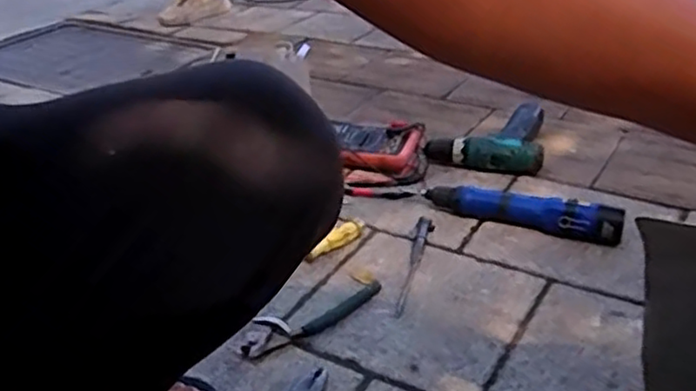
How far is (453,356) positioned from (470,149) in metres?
0.434

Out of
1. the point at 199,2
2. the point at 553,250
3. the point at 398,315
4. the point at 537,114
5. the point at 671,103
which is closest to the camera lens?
the point at 671,103

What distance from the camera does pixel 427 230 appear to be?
0.948 m

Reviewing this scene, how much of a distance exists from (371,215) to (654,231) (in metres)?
0.629

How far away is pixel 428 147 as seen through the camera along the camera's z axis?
1.125 m

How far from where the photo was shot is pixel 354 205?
101.8 cm

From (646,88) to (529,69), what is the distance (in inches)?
2.13

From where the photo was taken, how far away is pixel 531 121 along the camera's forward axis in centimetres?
117.5

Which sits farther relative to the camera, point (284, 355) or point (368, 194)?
point (368, 194)

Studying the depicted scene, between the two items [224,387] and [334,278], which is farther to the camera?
[334,278]

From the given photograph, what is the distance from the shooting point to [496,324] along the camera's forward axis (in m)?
0.785

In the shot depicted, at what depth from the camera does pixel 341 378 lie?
0.729 metres

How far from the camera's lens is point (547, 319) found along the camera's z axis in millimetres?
793

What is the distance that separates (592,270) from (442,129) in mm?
495

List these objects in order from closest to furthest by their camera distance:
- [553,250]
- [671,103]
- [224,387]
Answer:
1. [671,103]
2. [224,387]
3. [553,250]

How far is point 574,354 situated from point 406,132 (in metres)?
0.484

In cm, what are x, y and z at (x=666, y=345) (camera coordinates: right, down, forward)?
(21.1, 10.0, 45.1)

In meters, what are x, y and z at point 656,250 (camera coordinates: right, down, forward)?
(0.185, 0.033, 0.408)

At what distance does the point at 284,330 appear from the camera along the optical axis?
30.71 inches

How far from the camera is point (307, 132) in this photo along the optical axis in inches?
15.73

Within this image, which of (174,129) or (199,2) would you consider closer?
(174,129)

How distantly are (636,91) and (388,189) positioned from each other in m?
0.732

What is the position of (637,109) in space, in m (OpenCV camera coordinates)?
(0.141, -0.042, 0.332)
